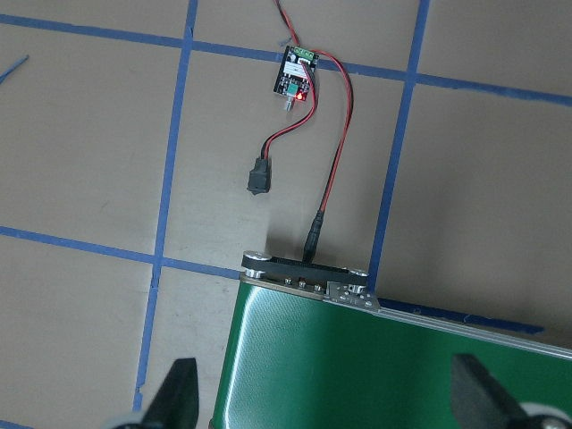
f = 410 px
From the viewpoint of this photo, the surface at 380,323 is 378 mm away.
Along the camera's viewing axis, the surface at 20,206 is 481 mm out.
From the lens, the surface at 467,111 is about 427 mm away.
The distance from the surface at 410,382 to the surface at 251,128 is 298 mm.
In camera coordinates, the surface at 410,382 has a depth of 378 mm.
